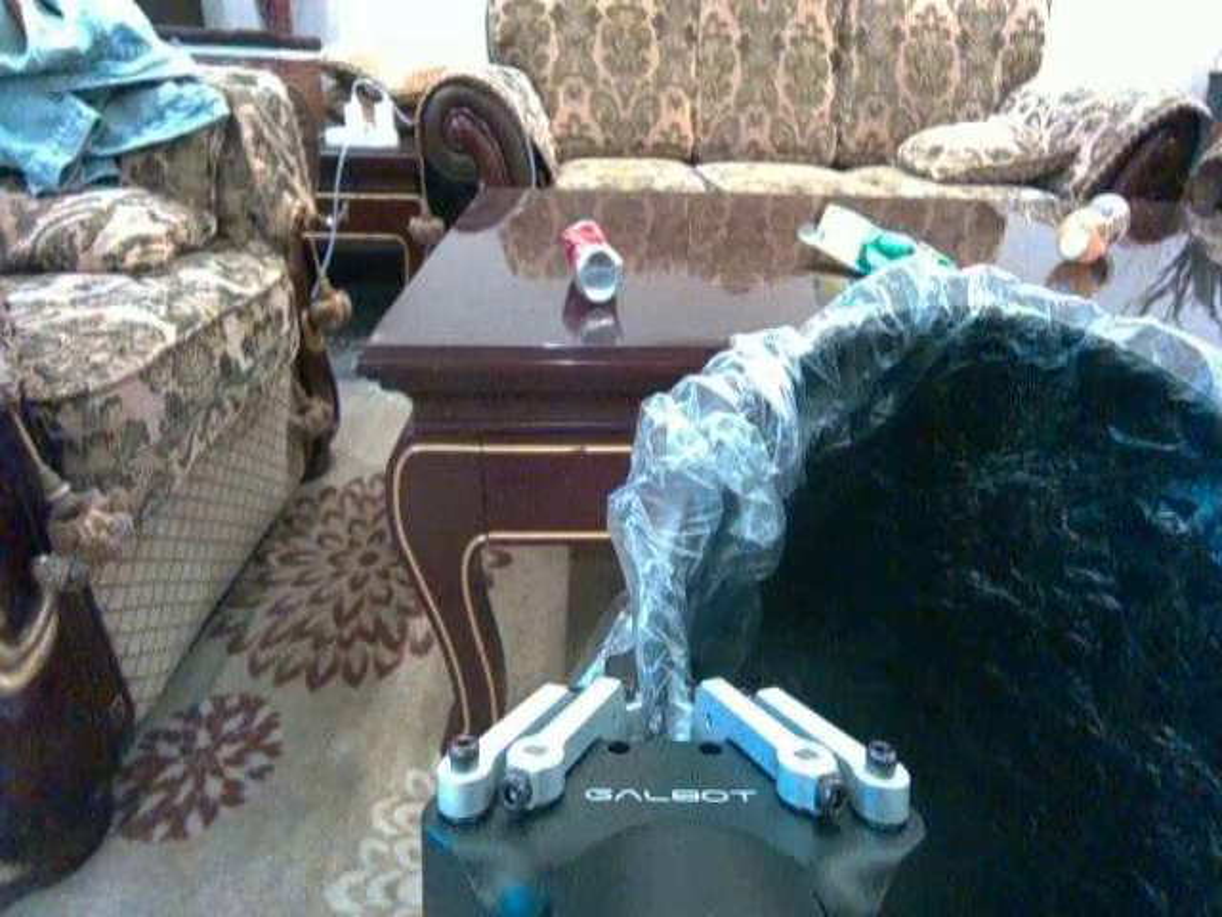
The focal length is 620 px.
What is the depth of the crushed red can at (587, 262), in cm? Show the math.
Physical size ≈ 6.3 cm
Edge pixels: (569, 268), (619, 254)
Apparent size = √((619 - 569)² + (268 - 254)²) = 52 px
Distance from the camera = focal length · physical size / apparent size = 620 · 6.3 / 52 = 75.1 cm
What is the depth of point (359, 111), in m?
1.872
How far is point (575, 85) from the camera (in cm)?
225.1
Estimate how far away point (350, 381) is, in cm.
192.1
